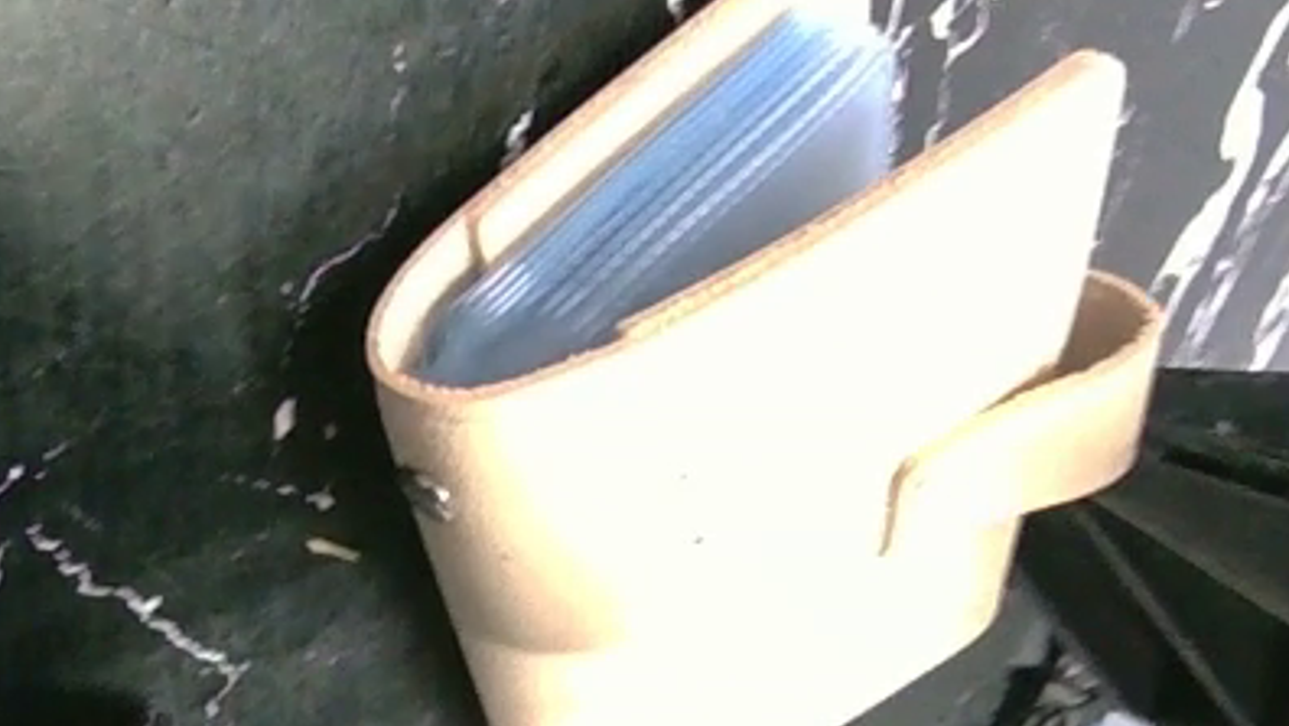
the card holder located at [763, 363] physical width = 8.4 centimetres
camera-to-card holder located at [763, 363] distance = 13.2 centimetres
